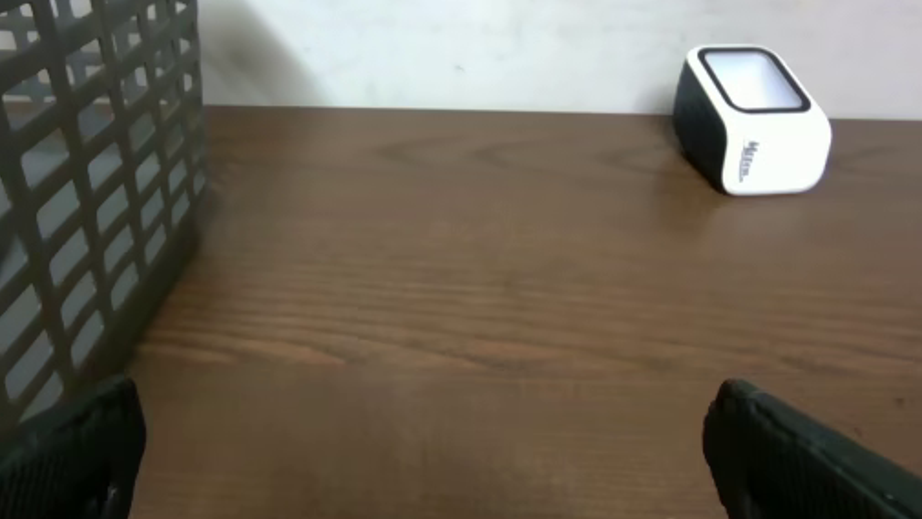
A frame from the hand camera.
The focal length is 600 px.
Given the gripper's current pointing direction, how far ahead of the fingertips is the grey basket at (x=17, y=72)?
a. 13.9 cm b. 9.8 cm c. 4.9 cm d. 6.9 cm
a. 13.9 cm
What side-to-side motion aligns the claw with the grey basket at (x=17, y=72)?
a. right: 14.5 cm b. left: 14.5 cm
b. left: 14.5 cm
